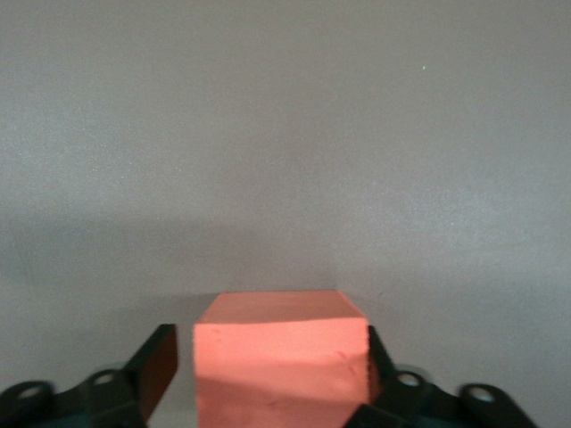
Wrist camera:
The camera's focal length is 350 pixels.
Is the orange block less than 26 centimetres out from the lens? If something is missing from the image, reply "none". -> yes
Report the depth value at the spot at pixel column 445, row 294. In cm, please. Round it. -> 18 centimetres
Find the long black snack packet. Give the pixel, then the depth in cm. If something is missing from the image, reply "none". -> none
